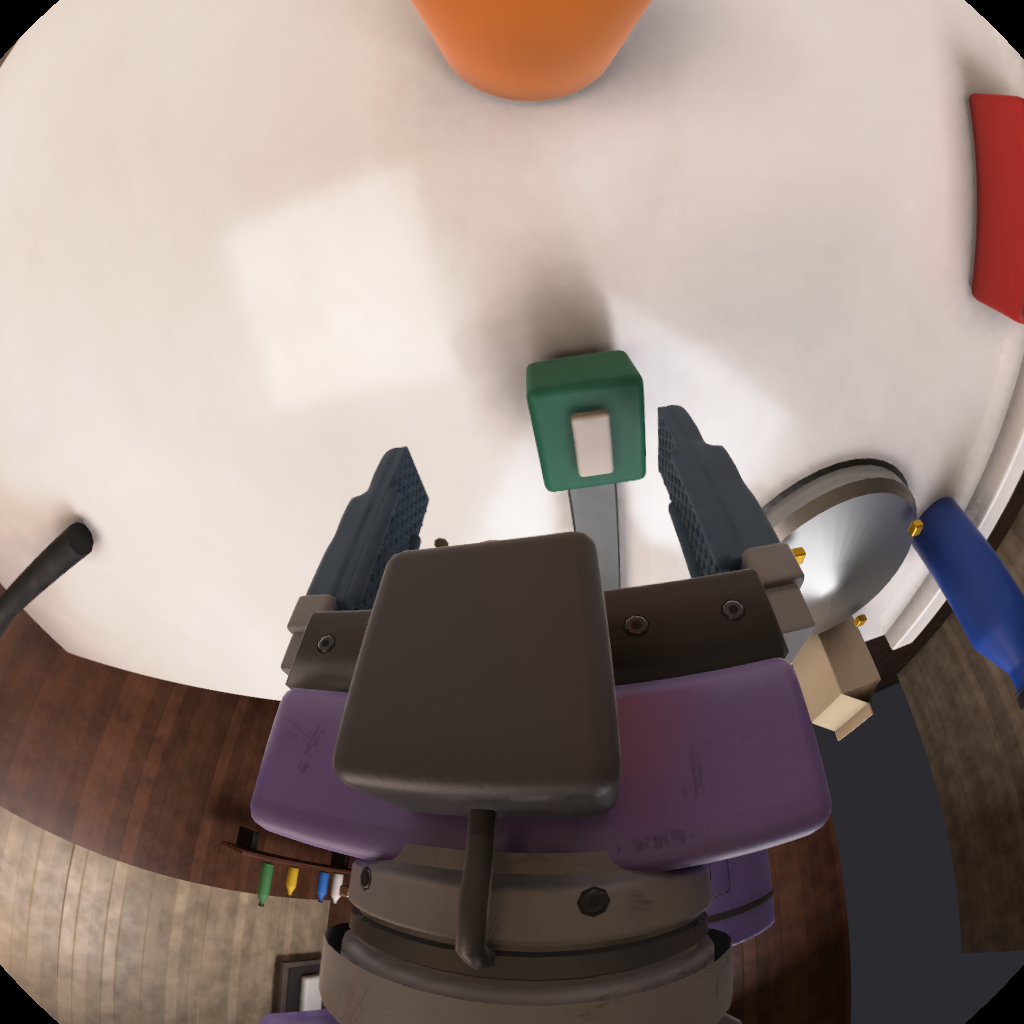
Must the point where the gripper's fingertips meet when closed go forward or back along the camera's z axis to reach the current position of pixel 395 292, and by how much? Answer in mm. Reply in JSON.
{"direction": "forward", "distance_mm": 25}

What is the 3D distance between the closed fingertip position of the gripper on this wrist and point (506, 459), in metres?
0.092

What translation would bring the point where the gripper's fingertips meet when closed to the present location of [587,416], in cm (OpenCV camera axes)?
(2.2, -1.7, 0.7)

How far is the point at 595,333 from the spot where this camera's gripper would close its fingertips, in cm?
8.6

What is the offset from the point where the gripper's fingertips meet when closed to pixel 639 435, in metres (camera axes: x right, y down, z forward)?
(0.047, -0.012, 0.017)

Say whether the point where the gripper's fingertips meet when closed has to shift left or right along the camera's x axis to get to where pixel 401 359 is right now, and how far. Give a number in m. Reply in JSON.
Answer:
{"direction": "left", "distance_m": 0.068}

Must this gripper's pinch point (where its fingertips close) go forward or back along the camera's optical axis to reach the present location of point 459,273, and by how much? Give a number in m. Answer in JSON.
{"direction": "forward", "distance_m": 0.019}

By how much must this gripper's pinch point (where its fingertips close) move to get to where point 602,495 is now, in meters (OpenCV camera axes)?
(0.046, 0.012, 0.088)

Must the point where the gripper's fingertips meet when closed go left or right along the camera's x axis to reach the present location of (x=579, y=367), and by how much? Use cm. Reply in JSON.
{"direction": "right", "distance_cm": 2.1}

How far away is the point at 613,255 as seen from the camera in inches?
6.56

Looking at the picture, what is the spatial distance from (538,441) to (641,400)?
48 millimetres

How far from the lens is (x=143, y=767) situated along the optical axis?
96.7 cm

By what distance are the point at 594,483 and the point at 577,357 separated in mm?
60

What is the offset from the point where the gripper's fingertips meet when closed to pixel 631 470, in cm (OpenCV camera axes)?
(4.7, 0.3, 3.0)

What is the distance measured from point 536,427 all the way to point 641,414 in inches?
1.80

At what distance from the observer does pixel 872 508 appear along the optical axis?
22.8 cm

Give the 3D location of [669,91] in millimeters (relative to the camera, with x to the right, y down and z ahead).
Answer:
(71, -191, 106)

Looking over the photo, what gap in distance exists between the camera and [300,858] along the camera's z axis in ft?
5.302

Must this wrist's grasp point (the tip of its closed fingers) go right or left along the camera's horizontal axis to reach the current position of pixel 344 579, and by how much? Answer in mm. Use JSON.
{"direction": "left", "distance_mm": 55}

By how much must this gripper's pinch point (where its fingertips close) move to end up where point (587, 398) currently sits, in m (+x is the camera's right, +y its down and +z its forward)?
(0.022, -0.025, 0.007)
